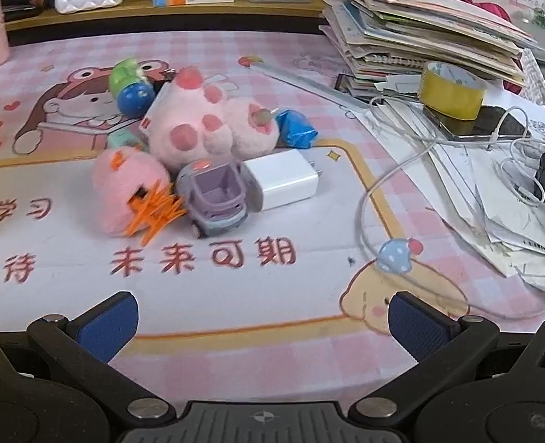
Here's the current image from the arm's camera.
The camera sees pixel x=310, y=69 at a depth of 53.6 cm.
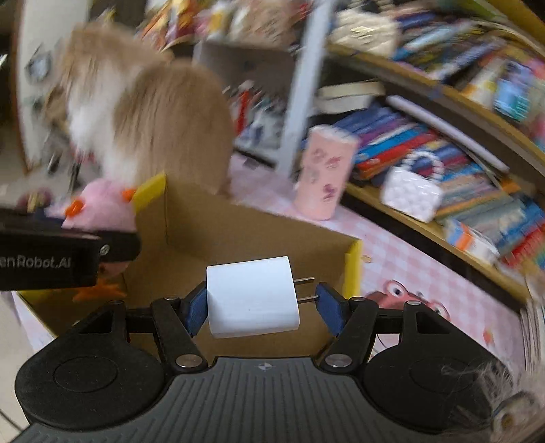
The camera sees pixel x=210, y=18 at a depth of 59.6 cm.
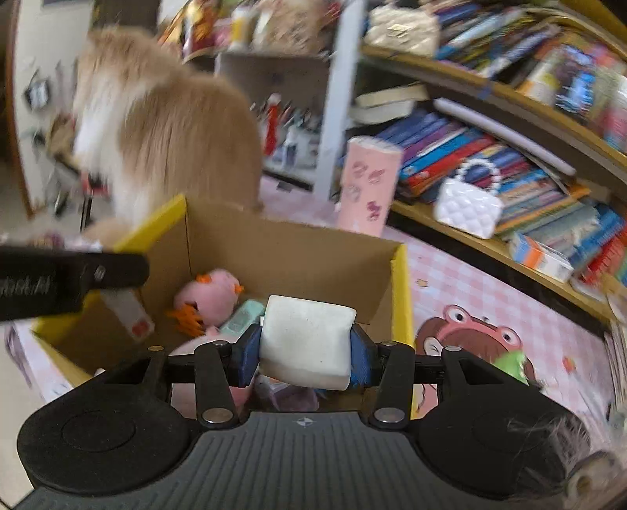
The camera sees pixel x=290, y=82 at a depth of 84.3 cm.
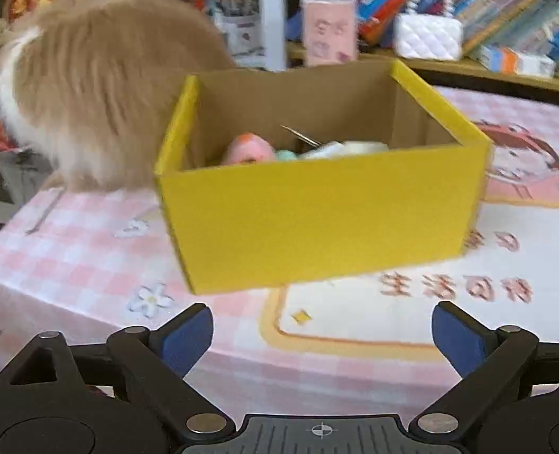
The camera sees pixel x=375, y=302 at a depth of 31.0 cm.
